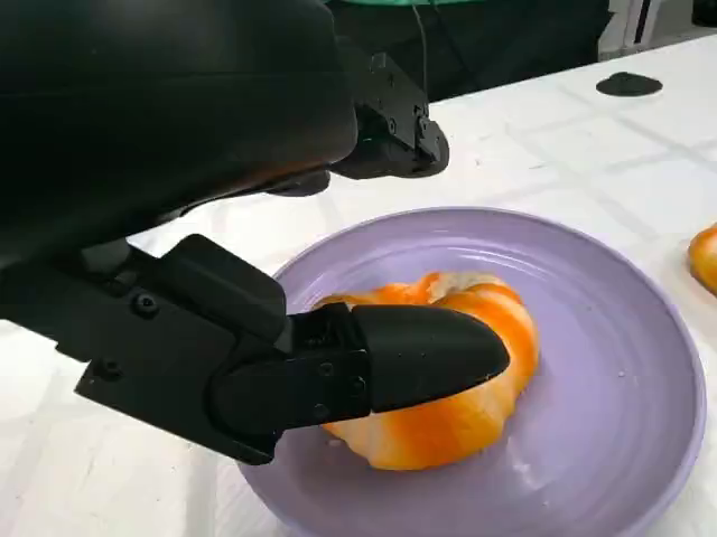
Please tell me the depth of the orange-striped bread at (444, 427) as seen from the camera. 15.3 cm
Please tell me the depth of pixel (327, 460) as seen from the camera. 18.1 cm
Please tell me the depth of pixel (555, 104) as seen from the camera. 44.2 cm
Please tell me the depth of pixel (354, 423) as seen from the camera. 16.2 cm
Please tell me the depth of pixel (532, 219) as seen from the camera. 24.9 cm
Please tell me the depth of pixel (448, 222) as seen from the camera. 26.8 cm
